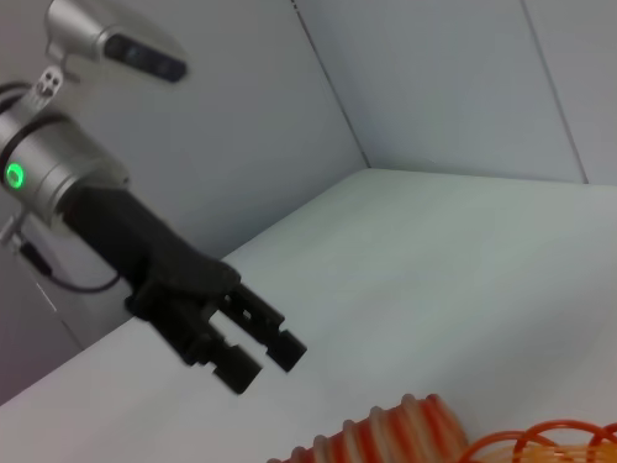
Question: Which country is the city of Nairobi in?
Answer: Nairobi is in Kenya.

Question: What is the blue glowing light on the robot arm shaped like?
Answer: The glowing light is green, and it's ring-shaped.

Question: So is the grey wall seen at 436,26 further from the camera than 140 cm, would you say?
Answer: no

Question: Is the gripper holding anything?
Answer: No, it's empty.

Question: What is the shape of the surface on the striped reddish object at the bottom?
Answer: Ridged, with rounded ribs.

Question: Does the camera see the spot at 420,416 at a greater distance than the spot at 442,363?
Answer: no

